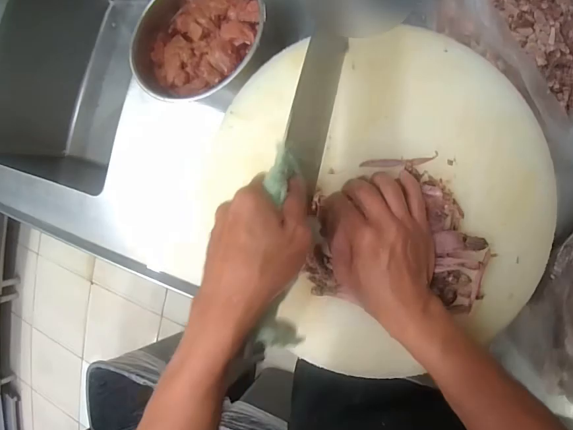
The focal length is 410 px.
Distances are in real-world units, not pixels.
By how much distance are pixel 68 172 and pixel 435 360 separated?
40.16 inches

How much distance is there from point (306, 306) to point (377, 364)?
0.10 m

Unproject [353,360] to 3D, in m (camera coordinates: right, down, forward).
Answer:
(0.070, 0.150, 0.396)

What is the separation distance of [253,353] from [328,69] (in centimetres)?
27.7

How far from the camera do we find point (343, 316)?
0.40m

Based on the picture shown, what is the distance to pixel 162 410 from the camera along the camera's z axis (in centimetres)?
26.7

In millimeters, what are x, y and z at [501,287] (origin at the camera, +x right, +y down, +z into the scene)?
(211, 65, 353)

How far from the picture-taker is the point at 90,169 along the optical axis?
99.8 centimetres

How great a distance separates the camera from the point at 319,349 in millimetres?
405

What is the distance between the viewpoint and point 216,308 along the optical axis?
278 millimetres

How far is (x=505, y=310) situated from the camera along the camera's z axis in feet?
1.14

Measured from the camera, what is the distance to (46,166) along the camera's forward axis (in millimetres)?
996

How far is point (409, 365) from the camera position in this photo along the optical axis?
38.2cm

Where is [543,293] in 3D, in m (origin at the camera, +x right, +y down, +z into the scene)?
(0.274, 0.074, 0.361)

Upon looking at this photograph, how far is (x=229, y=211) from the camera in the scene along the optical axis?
1.003ft

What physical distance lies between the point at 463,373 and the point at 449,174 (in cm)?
19.1
